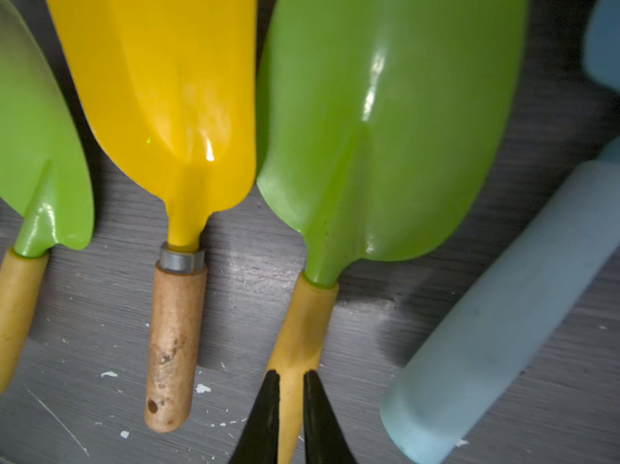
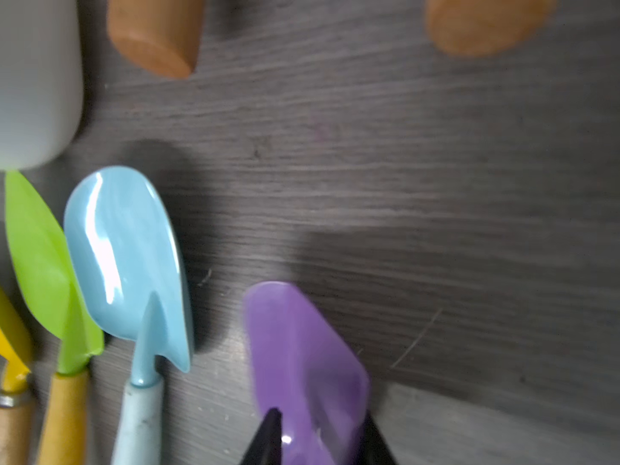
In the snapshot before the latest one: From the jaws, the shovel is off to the left as seen in the photo.
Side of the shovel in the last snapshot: left.
